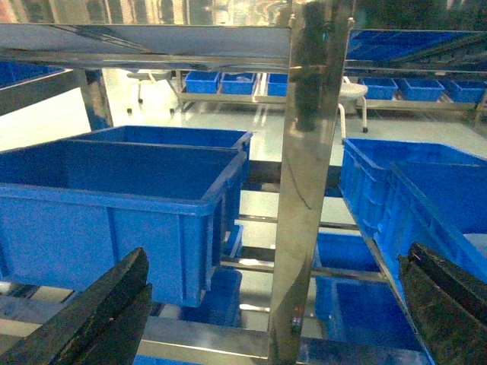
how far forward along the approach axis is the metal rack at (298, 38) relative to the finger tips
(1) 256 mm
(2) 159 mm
2
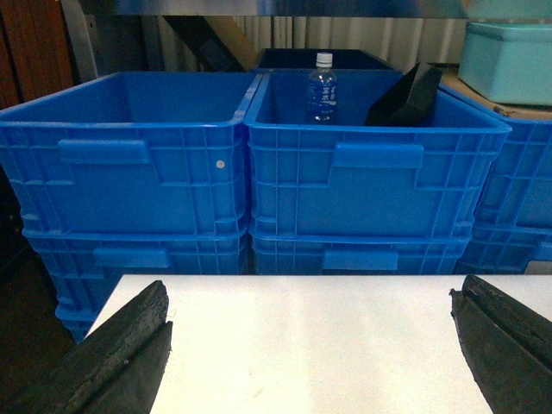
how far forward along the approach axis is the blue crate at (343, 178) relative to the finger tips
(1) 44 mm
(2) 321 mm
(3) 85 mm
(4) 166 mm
2
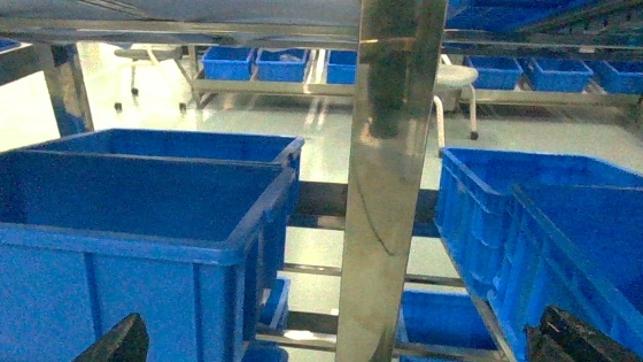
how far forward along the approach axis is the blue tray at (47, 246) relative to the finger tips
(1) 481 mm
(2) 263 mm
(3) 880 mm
2
